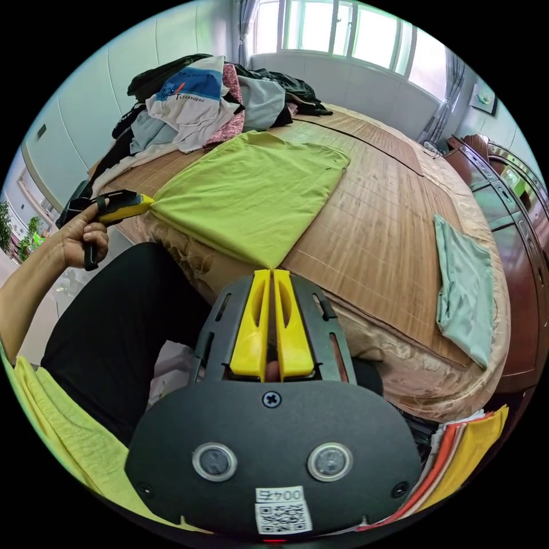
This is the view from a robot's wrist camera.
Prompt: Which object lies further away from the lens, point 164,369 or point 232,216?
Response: point 164,369

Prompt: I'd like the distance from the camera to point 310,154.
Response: approximately 36.7 centimeters

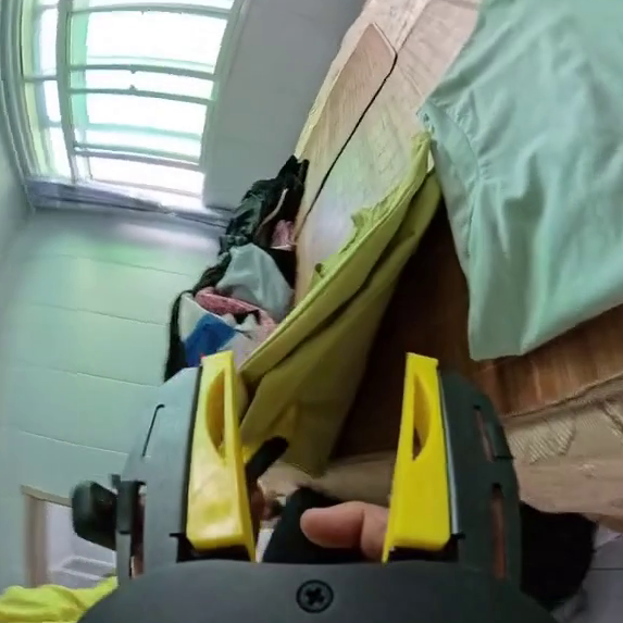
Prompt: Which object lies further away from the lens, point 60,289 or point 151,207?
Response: point 151,207

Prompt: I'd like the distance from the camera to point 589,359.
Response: approximately 13.2 centimeters

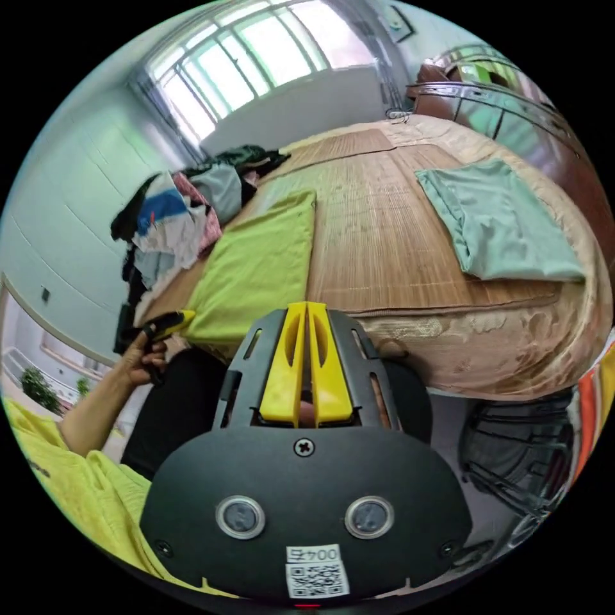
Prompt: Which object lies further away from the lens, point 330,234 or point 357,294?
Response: point 330,234

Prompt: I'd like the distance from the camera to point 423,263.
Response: approximately 24.6 centimeters

